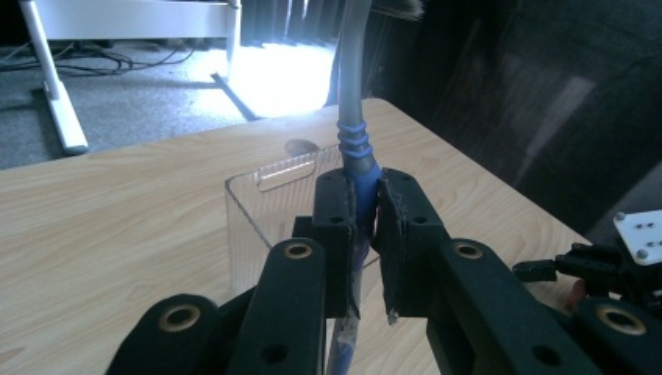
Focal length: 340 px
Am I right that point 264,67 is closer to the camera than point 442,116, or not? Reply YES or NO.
NO
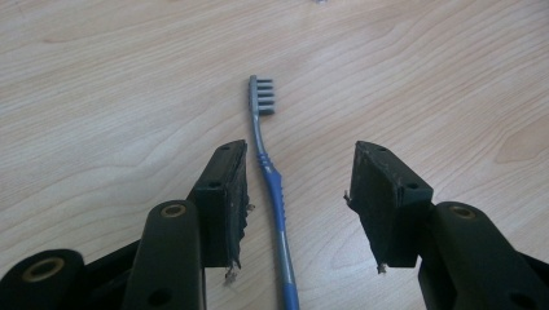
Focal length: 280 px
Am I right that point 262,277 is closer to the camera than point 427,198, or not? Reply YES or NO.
NO
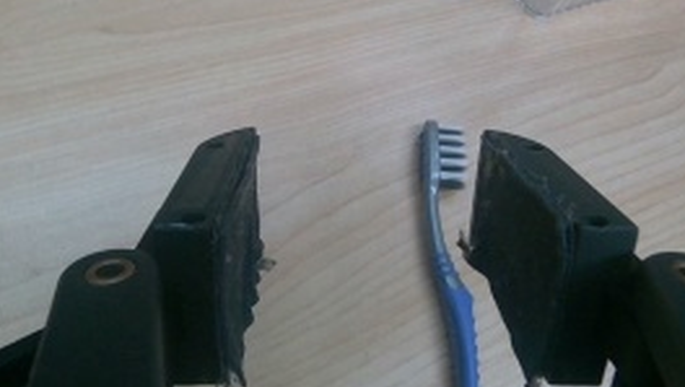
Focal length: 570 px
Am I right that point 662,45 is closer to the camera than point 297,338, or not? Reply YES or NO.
NO
